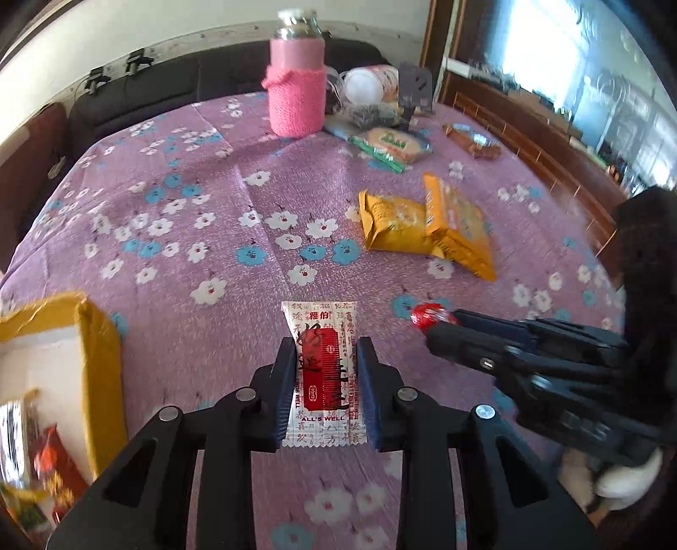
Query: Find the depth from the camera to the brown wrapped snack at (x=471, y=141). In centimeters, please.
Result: 32.6
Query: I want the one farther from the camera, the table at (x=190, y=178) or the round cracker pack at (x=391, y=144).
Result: round cracker pack
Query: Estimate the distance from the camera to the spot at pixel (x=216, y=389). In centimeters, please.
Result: 13.6
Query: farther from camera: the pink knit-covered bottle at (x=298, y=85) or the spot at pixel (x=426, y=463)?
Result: pink knit-covered bottle at (x=298, y=85)
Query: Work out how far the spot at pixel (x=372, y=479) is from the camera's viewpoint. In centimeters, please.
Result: 11.1
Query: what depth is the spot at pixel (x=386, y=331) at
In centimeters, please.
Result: 16.8
